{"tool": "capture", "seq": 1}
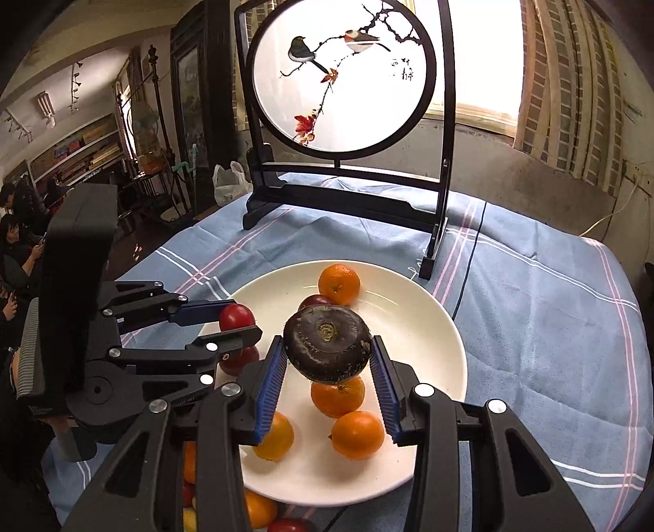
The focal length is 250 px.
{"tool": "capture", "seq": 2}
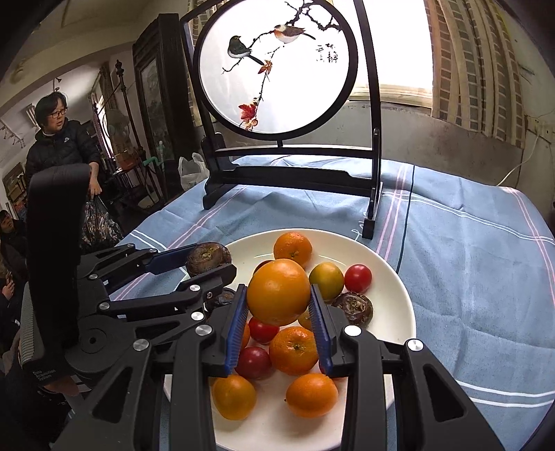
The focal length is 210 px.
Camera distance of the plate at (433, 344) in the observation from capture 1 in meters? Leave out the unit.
0.220

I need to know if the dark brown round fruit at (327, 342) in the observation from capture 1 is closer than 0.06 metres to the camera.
No

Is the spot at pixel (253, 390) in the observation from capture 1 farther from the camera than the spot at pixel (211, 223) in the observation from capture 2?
No

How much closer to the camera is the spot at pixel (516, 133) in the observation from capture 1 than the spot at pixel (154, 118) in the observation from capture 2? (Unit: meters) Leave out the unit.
0.780

